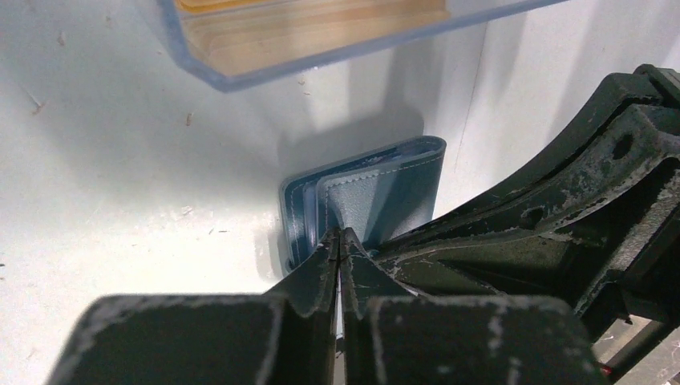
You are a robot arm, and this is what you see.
### Check whether the distance from the camera to pixel (322, 183) exceeds 30 centimeters. Return a boolean.
False

### In three-dimensional space, how far apart are pixel (135, 41) and pixel (351, 193)? Use cm.
9.0

### pixel (583, 224) further from lens than pixel (351, 193)
Return a boolean.
False

### How far apart, point to point, are pixel (661, 273) and pixel (599, 89)? Use cm.
6.1

### What is the depth value of pixel (661, 273)? Use cm.
10.1

### Is pixel (49, 106) farther from the camera than pixel (599, 89), or is it the other way around?
pixel (599, 89)

### Kindly provide the distance between pixel (583, 224) and pixel (49, 106). Use cm.
15.3

